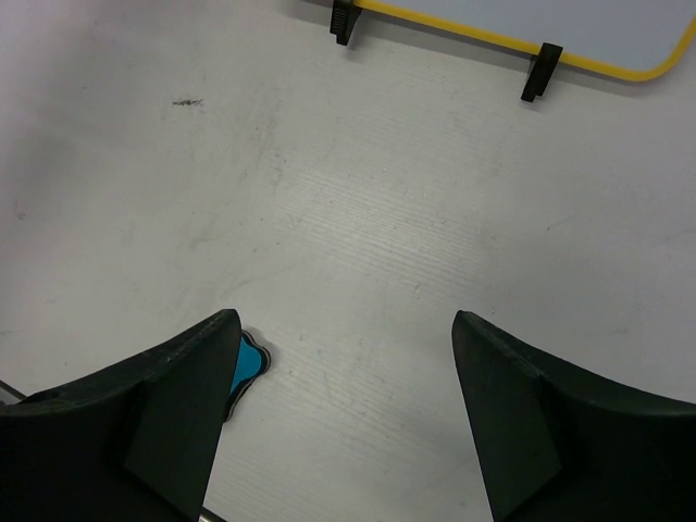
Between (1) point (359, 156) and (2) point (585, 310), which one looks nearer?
(2) point (585, 310)

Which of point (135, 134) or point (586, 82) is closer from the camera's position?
point (586, 82)

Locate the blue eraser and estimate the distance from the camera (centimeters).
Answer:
(249, 360), 30.5 centimeters

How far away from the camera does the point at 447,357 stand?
0.971 feet

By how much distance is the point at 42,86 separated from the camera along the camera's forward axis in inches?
15.79

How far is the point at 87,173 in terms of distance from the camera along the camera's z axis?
0.378m

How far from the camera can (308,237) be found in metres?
0.327

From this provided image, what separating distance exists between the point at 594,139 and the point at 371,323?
7.91 inches

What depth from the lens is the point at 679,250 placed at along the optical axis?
0.899 ft

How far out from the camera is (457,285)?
0.300 metres

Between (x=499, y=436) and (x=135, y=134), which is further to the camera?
(x=135, y=134)

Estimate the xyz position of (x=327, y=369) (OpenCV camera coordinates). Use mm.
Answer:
(-13, 80, 312)

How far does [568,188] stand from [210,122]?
0.282m

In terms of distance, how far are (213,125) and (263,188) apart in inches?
2.90

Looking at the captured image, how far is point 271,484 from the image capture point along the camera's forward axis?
0.310 meters

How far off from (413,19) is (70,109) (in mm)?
317

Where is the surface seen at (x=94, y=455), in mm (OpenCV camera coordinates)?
(-39, 31, 66)

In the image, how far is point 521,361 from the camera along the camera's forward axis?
0.094 m
